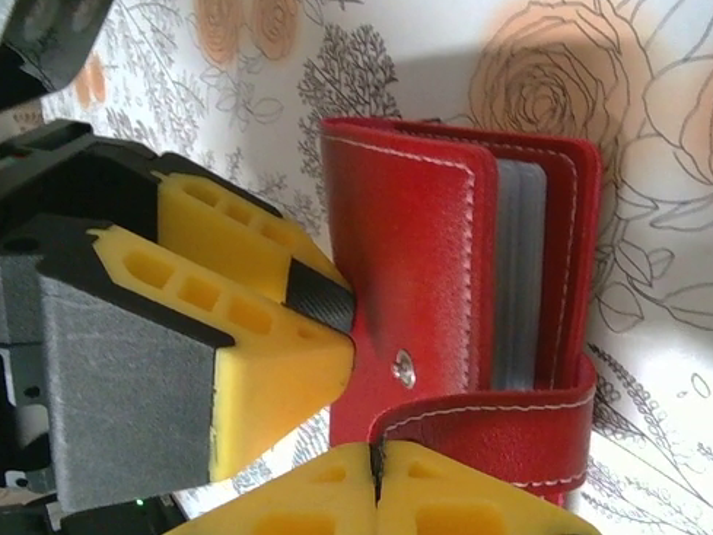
Based on this photo, what's the distance between the spot at pixel (x=465, y=111) and the spot at pixel (x=274, y=156), in millimetres? about 89 millimetres
Distance from the spot at pixel (x=521, y=174) to the spot at pixel (x=566, y=363), in millimetres? about 38 millimetres
In this image, is the spot at pixel (x=41, y=136) over 90 millimetres away from the camera? Return a boolean. true
